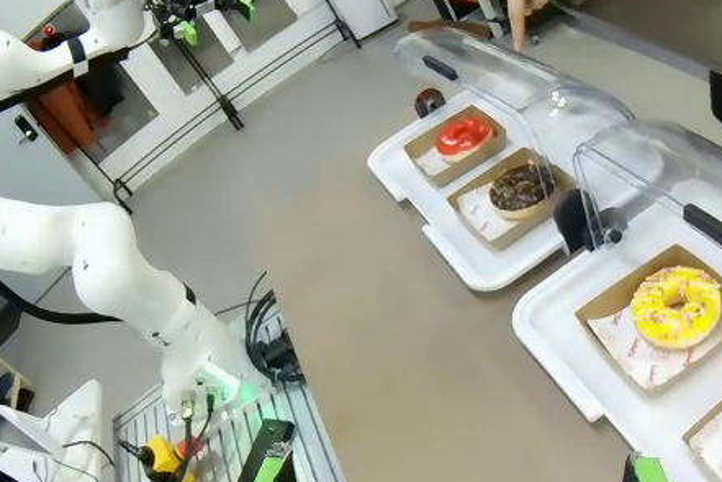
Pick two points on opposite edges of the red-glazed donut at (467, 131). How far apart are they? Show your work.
Physical size ≈ 8.9 cm
Edge pixels: (437, 144), (490, 126)
Size in the image = √((490 - 437)² + (144 - 126)²) = 56 px
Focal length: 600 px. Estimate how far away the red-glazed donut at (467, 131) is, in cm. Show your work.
Depth = focal length · physical size / size in the image = 600 · 8.9 / 56 = 95.4 cm
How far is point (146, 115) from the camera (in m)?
3.75
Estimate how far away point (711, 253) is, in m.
0.62
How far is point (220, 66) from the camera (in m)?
3.79
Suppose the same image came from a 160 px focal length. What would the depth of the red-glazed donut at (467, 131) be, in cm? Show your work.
Depth = focal length · physical size / size in the image = 160 · 8.9 / 56 = 25.4 cm
